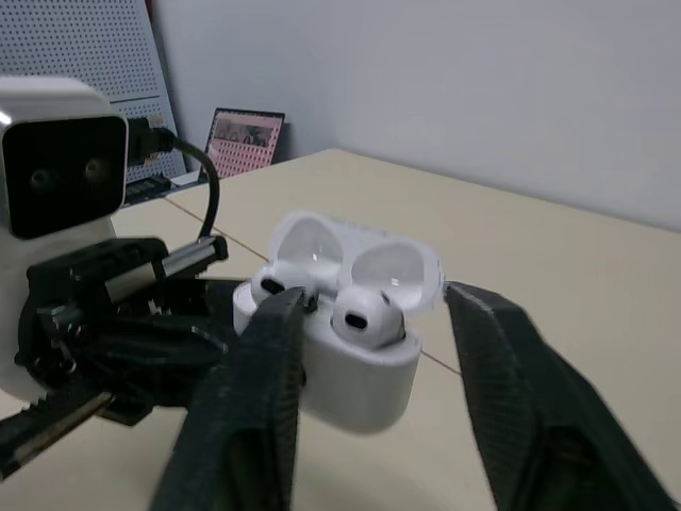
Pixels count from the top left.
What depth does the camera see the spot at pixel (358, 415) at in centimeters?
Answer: 10.6
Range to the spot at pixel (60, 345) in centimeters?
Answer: 12.7
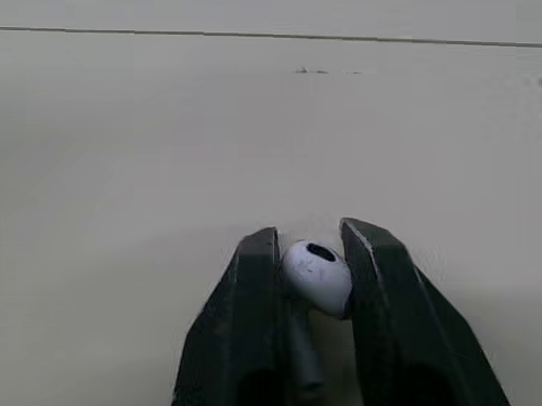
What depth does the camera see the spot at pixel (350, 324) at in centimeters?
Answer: 9.3
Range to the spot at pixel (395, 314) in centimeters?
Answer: 6.6
